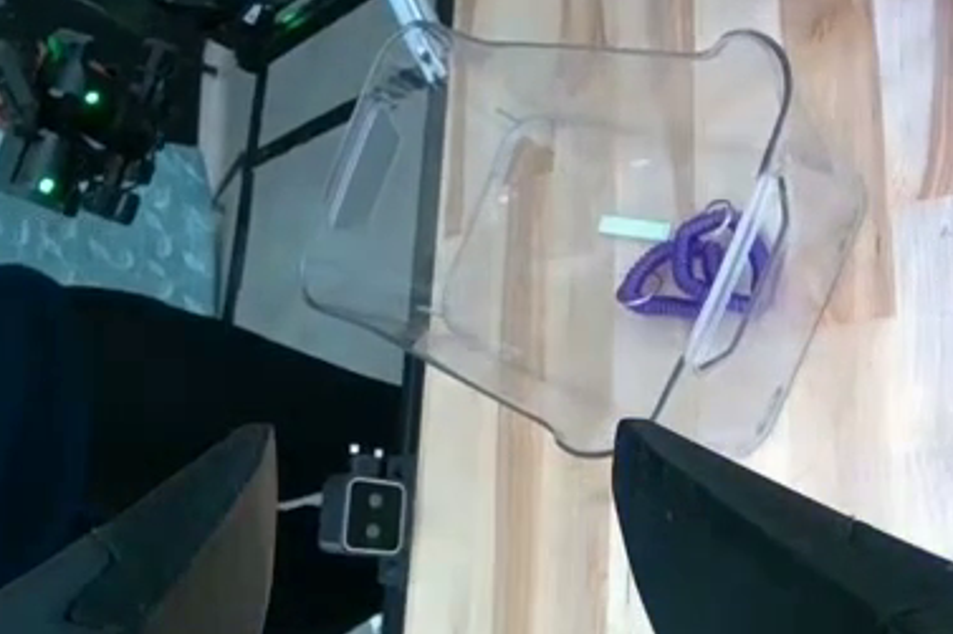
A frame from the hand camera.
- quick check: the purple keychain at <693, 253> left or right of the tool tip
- Looks like right.
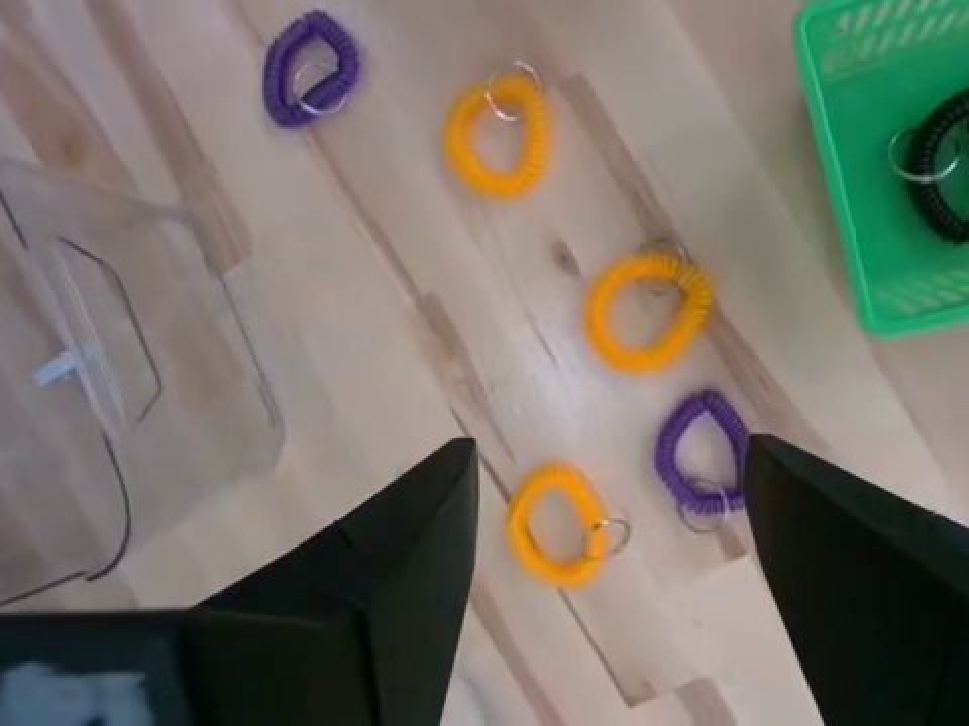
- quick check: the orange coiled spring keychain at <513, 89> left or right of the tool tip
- Looks like left.
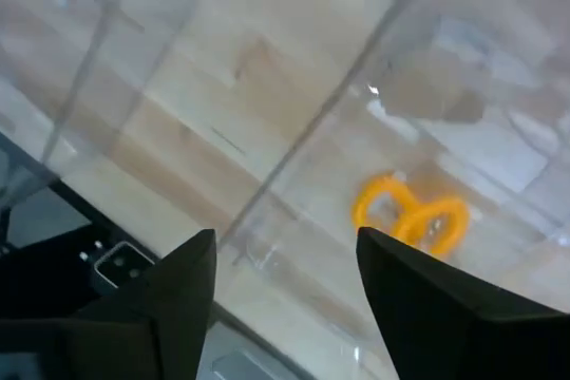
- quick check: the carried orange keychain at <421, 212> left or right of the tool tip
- Looks like right.
